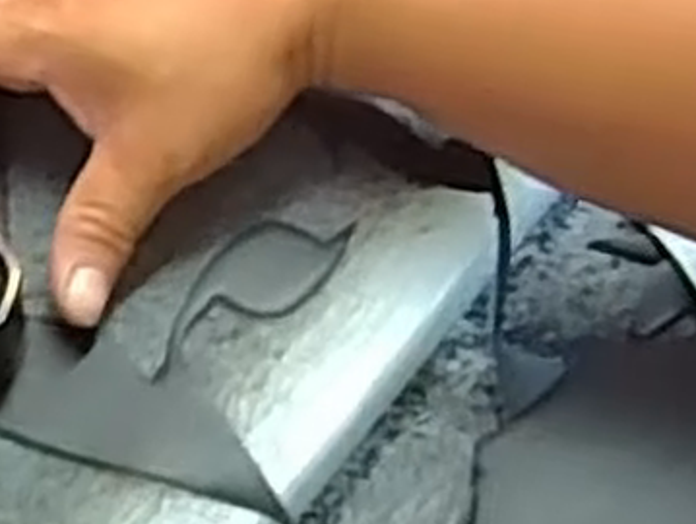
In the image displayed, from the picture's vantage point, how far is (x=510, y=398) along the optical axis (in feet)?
1.53

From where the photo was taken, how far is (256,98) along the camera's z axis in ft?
1.40

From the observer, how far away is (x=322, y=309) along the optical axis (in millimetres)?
444

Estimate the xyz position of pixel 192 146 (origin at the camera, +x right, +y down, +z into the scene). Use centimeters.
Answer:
(-4.4, -3.3, 42.2)

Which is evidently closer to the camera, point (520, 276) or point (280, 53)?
point (280, 53)

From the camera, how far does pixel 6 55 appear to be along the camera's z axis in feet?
1.39

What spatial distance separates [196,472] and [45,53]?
12.7cm

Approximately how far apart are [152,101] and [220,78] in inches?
0.80

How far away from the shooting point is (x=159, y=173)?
423 mm

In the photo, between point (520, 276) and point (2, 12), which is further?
point (520, 276)

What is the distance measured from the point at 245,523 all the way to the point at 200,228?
9.6 cm

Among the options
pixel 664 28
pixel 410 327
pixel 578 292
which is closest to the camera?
pixel 664 28

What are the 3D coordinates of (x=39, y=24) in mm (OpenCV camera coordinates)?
(-89, -68, 420)

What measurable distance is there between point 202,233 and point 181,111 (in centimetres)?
4.9

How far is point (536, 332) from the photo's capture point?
488mm

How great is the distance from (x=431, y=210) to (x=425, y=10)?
0.08 meters

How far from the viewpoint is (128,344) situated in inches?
16.96

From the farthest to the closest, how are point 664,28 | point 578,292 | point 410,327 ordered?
point 578,292 → point 410,327 → point 664,28

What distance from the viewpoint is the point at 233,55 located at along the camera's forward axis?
41.8 centimetres

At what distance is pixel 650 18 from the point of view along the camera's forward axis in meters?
0.41

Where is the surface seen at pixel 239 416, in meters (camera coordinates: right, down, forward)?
(-0.031, 0.043, 0.422)

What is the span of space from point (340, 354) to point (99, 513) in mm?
84

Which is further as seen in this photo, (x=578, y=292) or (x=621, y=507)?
(x=578, y=292)
